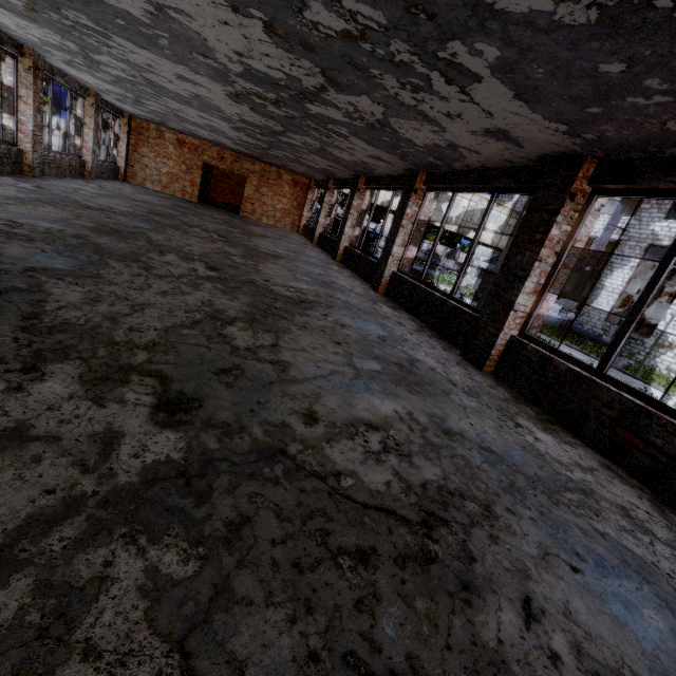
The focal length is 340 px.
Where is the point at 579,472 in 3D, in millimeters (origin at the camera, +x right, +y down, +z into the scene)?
(2323, 1296, 3254)

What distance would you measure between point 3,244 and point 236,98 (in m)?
5.34

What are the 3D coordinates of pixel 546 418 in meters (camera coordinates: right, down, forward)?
(2.66, 1.03, 4.32)

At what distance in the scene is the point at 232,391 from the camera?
9.06 feet

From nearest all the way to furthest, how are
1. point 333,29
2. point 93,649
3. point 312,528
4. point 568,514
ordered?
1. point 93,649
2. point 312,528
3. point 568,514
4. point 333,29

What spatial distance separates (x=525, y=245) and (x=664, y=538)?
376 cm

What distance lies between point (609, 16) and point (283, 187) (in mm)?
20269

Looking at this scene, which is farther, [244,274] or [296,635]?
[244,274]

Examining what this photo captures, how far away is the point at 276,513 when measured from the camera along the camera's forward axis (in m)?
1.81

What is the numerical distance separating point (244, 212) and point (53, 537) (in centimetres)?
2132

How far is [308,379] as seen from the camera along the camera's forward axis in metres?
3.35

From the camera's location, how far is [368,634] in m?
1.41

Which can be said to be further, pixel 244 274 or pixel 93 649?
pixel 244 274

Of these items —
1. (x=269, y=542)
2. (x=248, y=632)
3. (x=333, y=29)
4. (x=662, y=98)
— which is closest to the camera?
(x=248, y=632)

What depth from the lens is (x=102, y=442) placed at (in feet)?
6.25

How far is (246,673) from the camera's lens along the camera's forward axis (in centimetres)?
118

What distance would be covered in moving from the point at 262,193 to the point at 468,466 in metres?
20.8

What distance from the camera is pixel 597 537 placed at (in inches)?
96.0

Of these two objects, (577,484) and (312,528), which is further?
(577,484)

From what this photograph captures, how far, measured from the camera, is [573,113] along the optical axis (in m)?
3.47

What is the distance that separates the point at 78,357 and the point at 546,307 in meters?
5.82

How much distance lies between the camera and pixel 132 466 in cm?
182

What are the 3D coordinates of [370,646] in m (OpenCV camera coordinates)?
(0.13, 1.25, 1.37)
